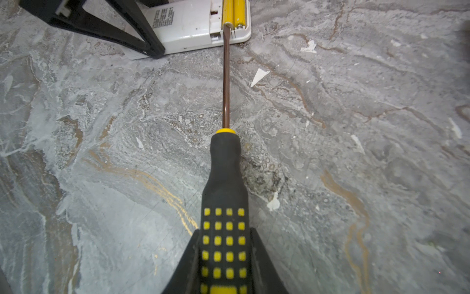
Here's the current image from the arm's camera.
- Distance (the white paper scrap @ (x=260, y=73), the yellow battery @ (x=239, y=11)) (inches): 2
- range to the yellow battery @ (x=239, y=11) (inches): 6
